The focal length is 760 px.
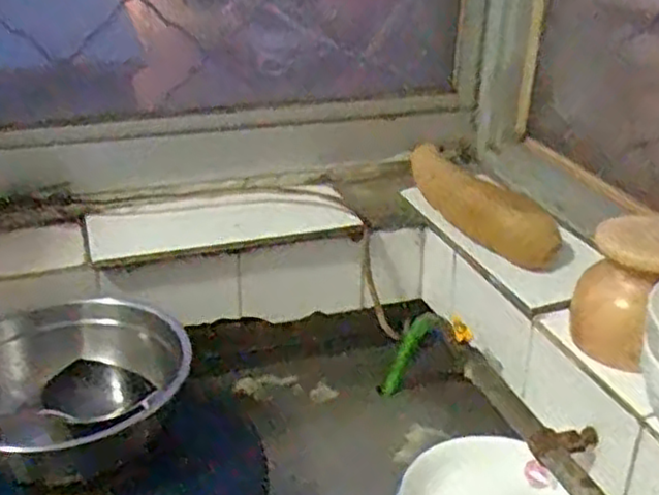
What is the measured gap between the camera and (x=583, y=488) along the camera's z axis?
0.59 m

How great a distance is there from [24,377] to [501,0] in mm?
682

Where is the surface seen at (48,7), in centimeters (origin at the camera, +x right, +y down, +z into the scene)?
(-29.2, -24.8, 78.7)

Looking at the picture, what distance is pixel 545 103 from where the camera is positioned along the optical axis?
0.95 metres

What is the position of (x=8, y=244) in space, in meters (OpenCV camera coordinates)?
(-0.351, -0.003, 0.825)

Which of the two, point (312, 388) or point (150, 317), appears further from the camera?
point (312, 388)

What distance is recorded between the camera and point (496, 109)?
3.215 feet

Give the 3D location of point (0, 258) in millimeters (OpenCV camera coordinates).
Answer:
(-353, 12, 810)

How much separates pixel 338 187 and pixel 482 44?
0.826 feet

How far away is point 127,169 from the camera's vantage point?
0.88 metres

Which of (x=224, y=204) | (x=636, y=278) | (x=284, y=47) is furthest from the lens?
(x=284, y=47)

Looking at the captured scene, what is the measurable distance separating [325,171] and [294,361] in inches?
9.44

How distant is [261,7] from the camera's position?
3.193 ft

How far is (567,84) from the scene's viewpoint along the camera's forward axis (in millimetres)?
925

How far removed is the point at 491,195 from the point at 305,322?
271 mm

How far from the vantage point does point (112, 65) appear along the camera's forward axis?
0.95 meters

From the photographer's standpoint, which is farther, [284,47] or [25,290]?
[284,47]

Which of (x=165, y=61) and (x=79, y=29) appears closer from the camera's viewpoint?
(x=79, y=29)

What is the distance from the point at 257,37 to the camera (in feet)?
3.30

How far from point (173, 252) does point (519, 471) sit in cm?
42.3

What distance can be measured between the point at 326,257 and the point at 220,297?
131 millimetres

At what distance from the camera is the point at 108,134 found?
34.68 inches

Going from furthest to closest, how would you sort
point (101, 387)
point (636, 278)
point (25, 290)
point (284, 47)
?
1. point (284, 47)
2. point (25, 290)
3. point (101, 387)
4. point (636, 278)
